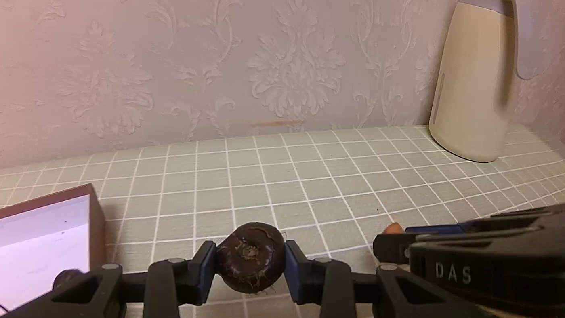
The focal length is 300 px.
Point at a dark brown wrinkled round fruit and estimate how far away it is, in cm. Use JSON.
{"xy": [250, 260], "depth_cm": 13.8}
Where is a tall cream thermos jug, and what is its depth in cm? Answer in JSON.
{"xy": [490, 47], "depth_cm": 26.3}
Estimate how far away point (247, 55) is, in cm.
37.2
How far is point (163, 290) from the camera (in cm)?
8.1
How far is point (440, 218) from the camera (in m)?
0.27
